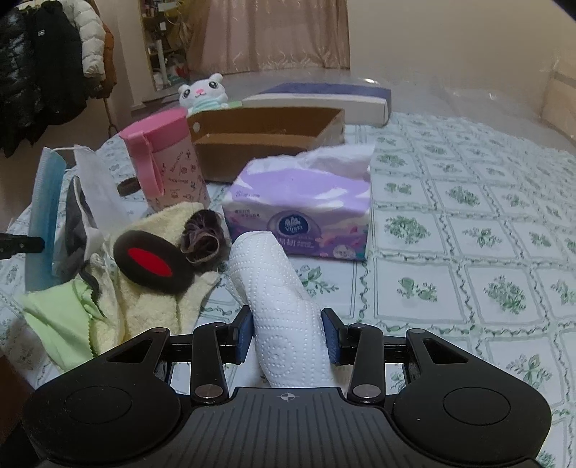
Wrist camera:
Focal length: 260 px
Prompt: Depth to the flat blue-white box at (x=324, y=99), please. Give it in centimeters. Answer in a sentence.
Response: The flat blue-white box at (x=324, y=99) has a depth from the camera of 53.7 cm.

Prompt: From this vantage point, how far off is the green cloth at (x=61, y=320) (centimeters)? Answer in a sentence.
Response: The depth of the green cloth at (x=61, y=320) is 16.0 cm.

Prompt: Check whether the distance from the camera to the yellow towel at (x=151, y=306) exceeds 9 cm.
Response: yes

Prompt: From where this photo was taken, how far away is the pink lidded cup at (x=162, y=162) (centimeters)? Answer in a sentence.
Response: The camera is separated from the pink lidded cup at (x=162, y=162) by 27.4 cm.

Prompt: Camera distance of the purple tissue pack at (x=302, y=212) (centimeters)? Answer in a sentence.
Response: From the look of it, the purple tissue pack at (x=302, y=212) is 22.7 cm from the camera.

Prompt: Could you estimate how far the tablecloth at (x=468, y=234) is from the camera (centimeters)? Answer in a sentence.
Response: From the look of it, the tablecloth at (x=468, y=234) is 26.2 cm from the camera.

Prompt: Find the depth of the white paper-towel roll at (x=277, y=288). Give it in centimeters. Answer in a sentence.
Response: The white paper-towel roll at (x=277, y=288) lies at roughly 12.9 cm from the camera.

